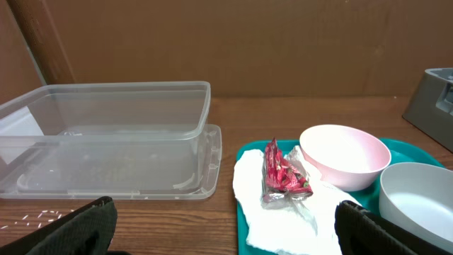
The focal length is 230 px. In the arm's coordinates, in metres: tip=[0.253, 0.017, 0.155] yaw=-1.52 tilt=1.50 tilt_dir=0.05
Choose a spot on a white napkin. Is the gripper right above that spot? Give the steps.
White napkin: pixel (285, 232)
Where the gripper would land: below the image
Offset right in the image ≈ 0.063 m
Offset up in the image ≈ 0.095 m
Image right, in the arm's axes = (cos(yaw), sin(yaw)) = (cos(-1.52), sin(-1.52)) = (0.051, -0.999)
Image up, in the arm's axes = (-sin(yaw), cos(yaw)) = (0.999, 0.051)
Move = offset right × image right + offset up × image up = 0.063 × (0.051, -0.999) + 0.095 × (0.999, 0.051) = (0.098, -0.058) m
New position = tip + move = (0.253, 0.017) + (0.098, -0.058) = (0.351, -0.041) m
Distance to move = √(0.098² + (-0.058)²) = 0.114 m
Lined up (within 0.02 m)? 0.114 ≥ 0.02, so no
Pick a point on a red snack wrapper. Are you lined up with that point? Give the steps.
Red snack wrapper: pixel (285, 184)
Where the gripper would land: below the image
Offset right in the image ≈ 0.074 m
Offset up in the image ≈ 0.157 m
Image right, in the arm's axes = (cos(yaw), sin(yaw)) = (cos(-1.52), sin(-1.52)) = (0.051, -0.999)
Image up, in the arm's axes = (-sin(yaw), cos(yaw)) = (0.999, 0.051)
Move = offset right × image right + offset up × image up = 0.074 × (0.051, -0.999) + 0.157 × (0.999, 0.051) = (0.161, -0.066) m
New position = tip + move = (0.253, 0.017) + (0.161, -0.066) = (0.414, -0.049) m
Distance to move = √(0.161² + (-0.066)²) = 0.174 m
Lined up (within 0.02 m)? 0.174 ≥ 0.02, so no
